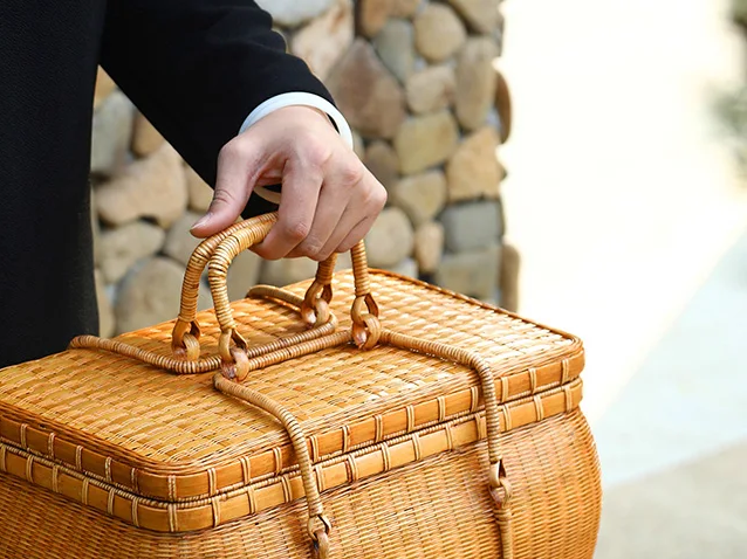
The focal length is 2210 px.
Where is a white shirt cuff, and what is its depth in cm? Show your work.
Pixel: (301, 103)
Edge pixels: (253, 190), (323, 98)
Size in the image = √((323 − 253)² + (190 − 98)²) = 116 px
Real size ≈ 7.5 cm
Distance = focal length × real size ÷ size in the image = 2210 × 7.5 ÷ 116 = 142.9 cm
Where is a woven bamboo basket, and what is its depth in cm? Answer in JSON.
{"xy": [268, 524], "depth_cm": 132.4}
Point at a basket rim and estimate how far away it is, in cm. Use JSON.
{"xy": [268, 485], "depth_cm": 131.7}
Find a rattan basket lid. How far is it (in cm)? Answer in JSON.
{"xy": [307, 387], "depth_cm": 137.9}
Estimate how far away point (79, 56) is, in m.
1.455
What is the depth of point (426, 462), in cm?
139.5
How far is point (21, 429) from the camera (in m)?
1.355
